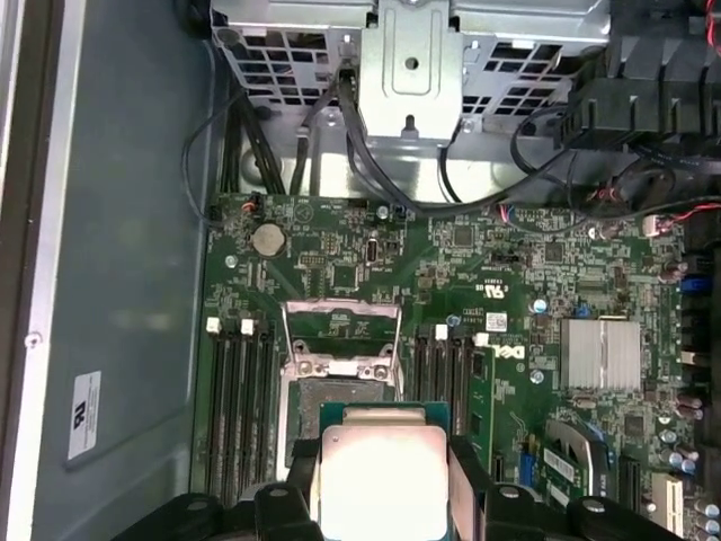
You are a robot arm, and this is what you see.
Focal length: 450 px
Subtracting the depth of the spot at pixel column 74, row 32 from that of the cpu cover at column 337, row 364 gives 133mm.
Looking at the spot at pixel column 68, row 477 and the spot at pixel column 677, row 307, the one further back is the spot at pixel column 677, row 307.
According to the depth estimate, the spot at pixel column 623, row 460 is 270mm from the camera.
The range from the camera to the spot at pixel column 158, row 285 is 224mm.
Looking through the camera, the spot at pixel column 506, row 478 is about 273mm away.
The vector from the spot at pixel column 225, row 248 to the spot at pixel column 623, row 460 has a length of 279mm.
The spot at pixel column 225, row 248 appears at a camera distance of 284mm.
